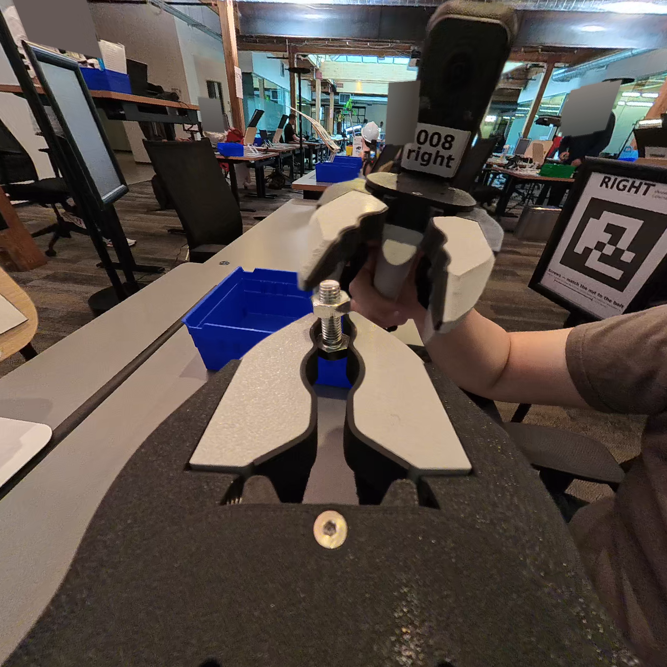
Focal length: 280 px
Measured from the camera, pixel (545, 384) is 34.0cm away.
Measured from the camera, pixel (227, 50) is 484.8cm away.
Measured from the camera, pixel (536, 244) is 358.7cm away.
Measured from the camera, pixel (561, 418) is 132.8cm away.
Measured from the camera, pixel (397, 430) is 7.2cm away.
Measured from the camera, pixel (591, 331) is 31.5cm away.
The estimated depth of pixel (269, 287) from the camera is 58.0cm.
